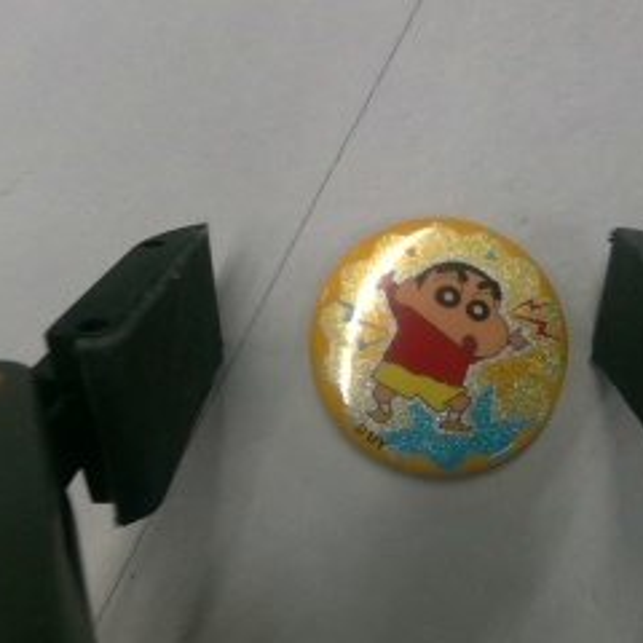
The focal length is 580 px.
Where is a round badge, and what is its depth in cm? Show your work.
Position in the image: (438, 328)
Edge pixels: (439, 218), (439, 475)
Size in pixels = 475 - 218 = 257 px
True size: about 4.5 cm
Distance = focal length * true size / size in pixels = 580 * 4.5 / 257 = 10.2 cm
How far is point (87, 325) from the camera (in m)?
0.067
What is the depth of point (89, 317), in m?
0.068
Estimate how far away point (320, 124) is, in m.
0.113
